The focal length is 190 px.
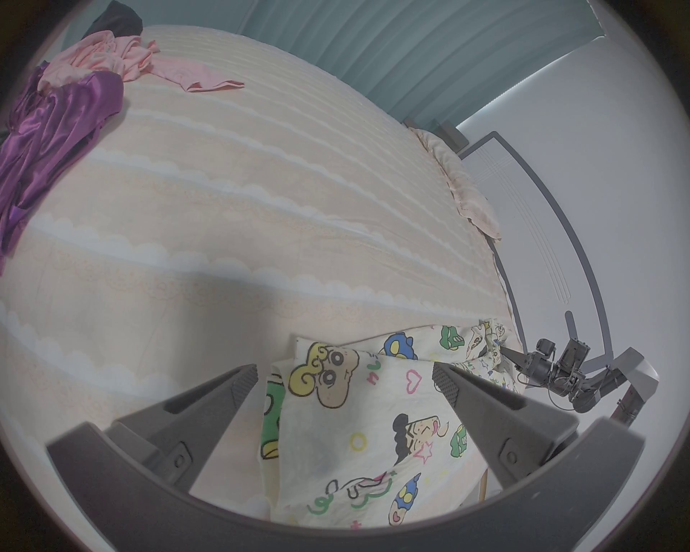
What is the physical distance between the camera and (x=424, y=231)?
329 mm

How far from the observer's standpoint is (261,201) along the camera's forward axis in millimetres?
148

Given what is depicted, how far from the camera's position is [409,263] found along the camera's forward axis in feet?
0.819

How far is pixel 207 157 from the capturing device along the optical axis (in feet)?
0.425

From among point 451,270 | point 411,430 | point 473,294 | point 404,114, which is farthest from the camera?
point 404,114

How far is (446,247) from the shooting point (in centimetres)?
37.6

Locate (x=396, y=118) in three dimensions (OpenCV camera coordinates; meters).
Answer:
(0.392, -1.178, 1.110)

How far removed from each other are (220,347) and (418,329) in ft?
0.620

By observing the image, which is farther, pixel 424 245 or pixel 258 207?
pixel 424 245

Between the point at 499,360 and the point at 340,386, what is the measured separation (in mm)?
390

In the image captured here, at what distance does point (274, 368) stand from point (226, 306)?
0.049 meters

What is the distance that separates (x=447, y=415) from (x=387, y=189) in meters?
0.340

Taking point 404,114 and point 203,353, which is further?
point 404,114

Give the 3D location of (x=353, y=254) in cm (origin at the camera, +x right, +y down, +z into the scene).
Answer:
(0.9, -2.2, 18.9)

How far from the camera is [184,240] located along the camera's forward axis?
0.332ft

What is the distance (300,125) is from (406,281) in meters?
0.280

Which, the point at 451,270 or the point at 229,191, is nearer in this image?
the point at 229,191

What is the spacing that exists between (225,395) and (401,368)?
0.136 metres

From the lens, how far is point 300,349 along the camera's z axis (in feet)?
0.371

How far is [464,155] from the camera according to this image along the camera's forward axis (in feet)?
3.365

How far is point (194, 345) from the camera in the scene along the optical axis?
3.36 inches

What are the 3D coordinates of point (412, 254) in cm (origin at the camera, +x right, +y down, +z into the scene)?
(10.1, -3.1, 26.5)

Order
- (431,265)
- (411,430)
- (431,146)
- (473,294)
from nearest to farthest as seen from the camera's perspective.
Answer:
1. (411,430)
2. (431,265)
3. (473,294)
4. (431,146)
